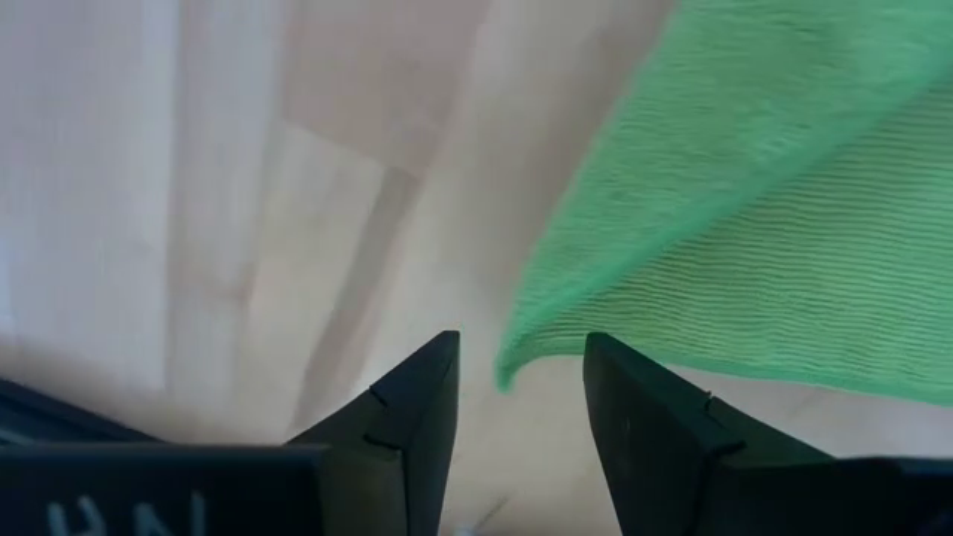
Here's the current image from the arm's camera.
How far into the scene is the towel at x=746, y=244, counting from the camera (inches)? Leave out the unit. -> 5.2
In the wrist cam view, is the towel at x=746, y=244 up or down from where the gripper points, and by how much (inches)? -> 0.7 up
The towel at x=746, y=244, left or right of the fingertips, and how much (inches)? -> 2.5 right
